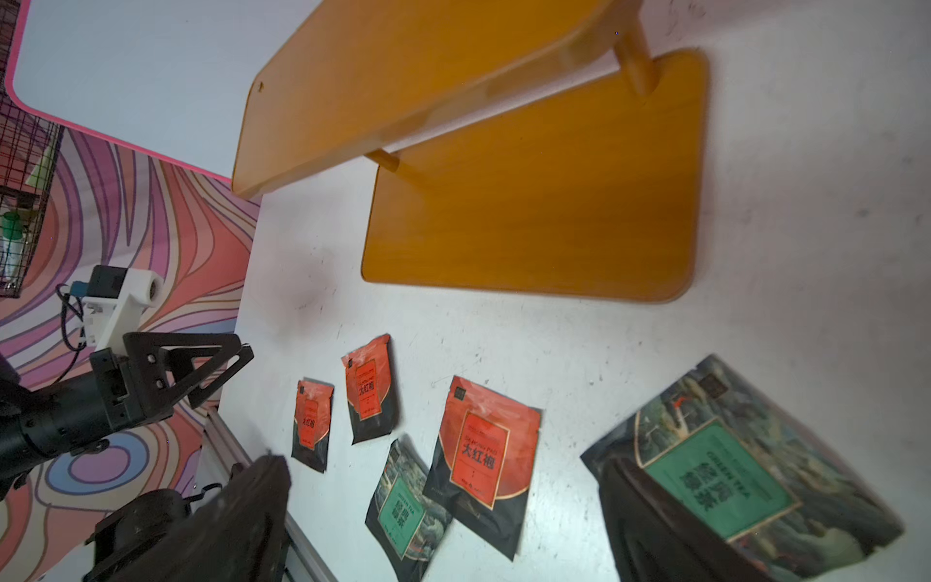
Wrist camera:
**Question:** Going 8 centimetres along the direction the fingers point: short of the green label @ [713, 476] still? Return a boolean.
**Answer:** false

**Question:** Give me the side offset to the green label @ [713, 476], measured from the fingertips. Don't use digits.
**Answer:** right twelve centimetres

